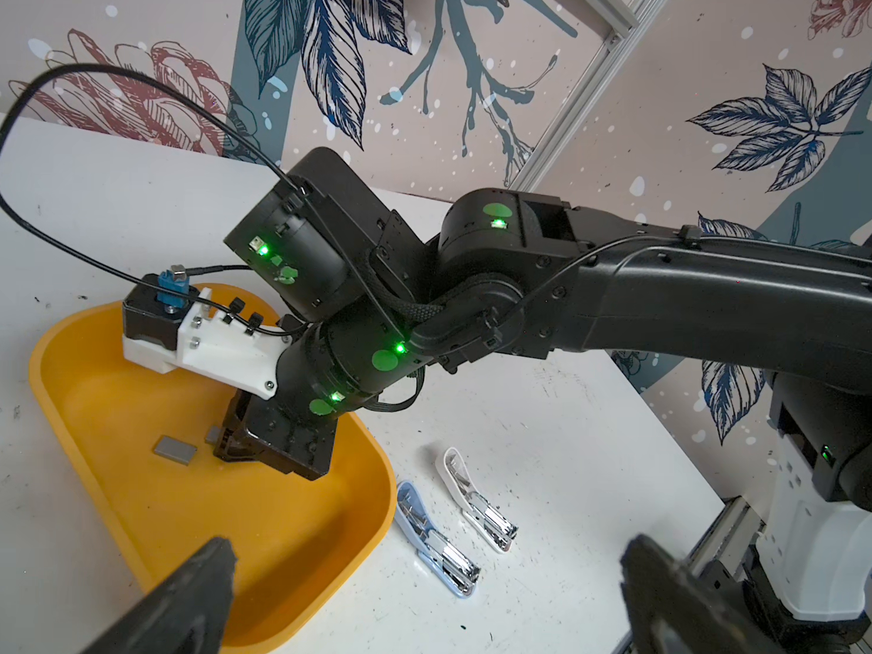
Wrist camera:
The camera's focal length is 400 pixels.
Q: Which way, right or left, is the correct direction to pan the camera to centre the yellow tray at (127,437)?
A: Left.
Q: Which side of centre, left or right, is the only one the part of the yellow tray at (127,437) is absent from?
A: Right.
